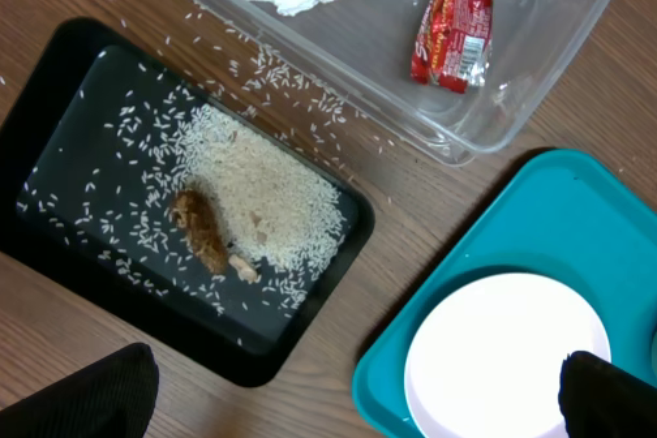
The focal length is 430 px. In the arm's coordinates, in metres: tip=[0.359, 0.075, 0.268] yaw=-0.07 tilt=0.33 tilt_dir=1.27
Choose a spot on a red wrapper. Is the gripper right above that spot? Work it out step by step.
Red wrapper: pixel (454, 34)
Spot straight below the gripper: (336, 215)
Error right in the image ≈ 0.088 m
Error up in the image ≈ 0.143 m
Image right, in the arm's axes = (cos(yaw), sin(yaw)) = (cos(-0.07), sin(-0.07)) = (0.998, -0.070)
Image up, in the arm's axes = (-sin(yaw), cos(yaw)) = (0.070, 0.998)
Move = error right · image right + error up · image up = 0.088 · (0.998, -0.070) + 0.143 · (0.070, 0.998) = (0.098, 0.137) m
Target = tip + move = (0.359, 0.075) + (0.098, 0.137) = (0.457, 0.212) m
Length of the move = √(0.098² + 0.137²) = 0.168 m
Lined up (within 0.02 m)? 0.168 ≥ 0.02, so no
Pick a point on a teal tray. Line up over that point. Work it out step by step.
Teal tray: pixel (566, 228)
Spot straight below the gripper: (336, 215)
Error right in the image ≈ 0.205 m
Error up in the image ≈ -0.012 m
Image right, in the arm's axes = (cos(yaw), sin(yaw)) = (cos(-0.07), sin(-0.07)) = (0.998, -0.070)
Image up, in the arm's axes = (-sin(yaw), cos(yaw)) = (0.070, 0.998)
Move = error right · image right + error up · image up = 0.205 · (0.998, -0.070) + (-0.012) · (0.070, 0.998) = (0.204, -0.026) m
Target = tip + move = (0.359, 0.075) + (0.204, -0.026) = (0.563, 0.049) m
Length of the move = √(0.204² + (-0.026)²) = 0.206 m
Already lined up (within 0.02 m)? 0.206 ≥ 0.02, so no
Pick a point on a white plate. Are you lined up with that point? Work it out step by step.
White plate: pixel (497, 338)
Spot straight below the gripper: (336, 215)
Error right in the image ≈ 0.147 m
Error up in the image ≈ -0.113 m
Image right, in the arm's axes = (cos(yaw), sin(yaw)) = (cos(-0.07), sin(-0.07)) = (0.998, -0.070)
Image up, in the arm's axes = (-sin(yaw), cos(yaw)) = (0.070, 0.998)
Move = error right · image right + error up · image up = 0.147 · (0.998, -0.070) + (-0.113) · (0.070, 0.998) = (0.139, -0.123) m
Target = tip + move = (0.359, 0.075) + (0.139, -0.123) = (0.498, -0.048) m
Length of the move = √(0.139² + (-0.123)²) = 0.186 m
Lined up (within 0.02 m)? 0.186 ≥ 0.02, so no
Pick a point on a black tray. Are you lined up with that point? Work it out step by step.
Black tray: pixel (54, 140)
Spot straight below the gripper: (336, 215)
Error right in the image ≈ -0.229 m
Error up in the image ≈ 0.061 m
Image right, in the arm's axes = (cos(yaw), sin(yaw)) = (cos(-0.07), sin(-0.07)) = (0.998, -0.070)
Image up, in the arm's axes = (-sin(yaw), cos(yaw)) = (0.070, 0.998)
Move = error right · image right + error up · image up = -0.229 · (0.998, -0.070) + 0.061 · (0.070, 0.998) = (-0.224, 0.077) m
Target = tip + move = (0.359, 0.075) + (-0.224, 0.077) = (0.135, 0.152) m
Length of the move = √((-0.224)² + 0.077²) = 0.237 m
Lined up (within 0.02 m)? 0.237 ≥ 0.02, so no
